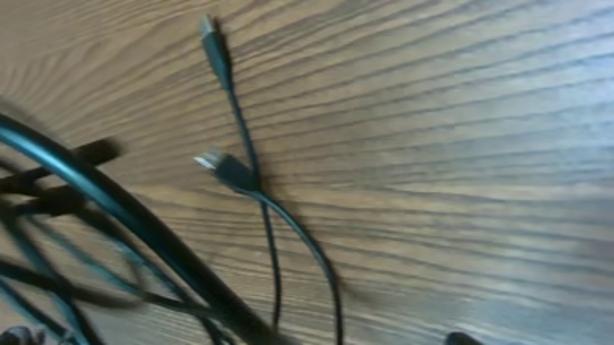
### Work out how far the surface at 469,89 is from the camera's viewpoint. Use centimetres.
Around 24.9 cm.

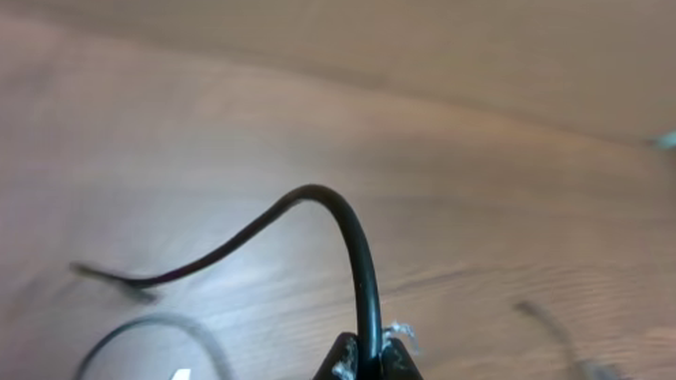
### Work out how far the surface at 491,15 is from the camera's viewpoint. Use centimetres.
Around 49.5 cm.

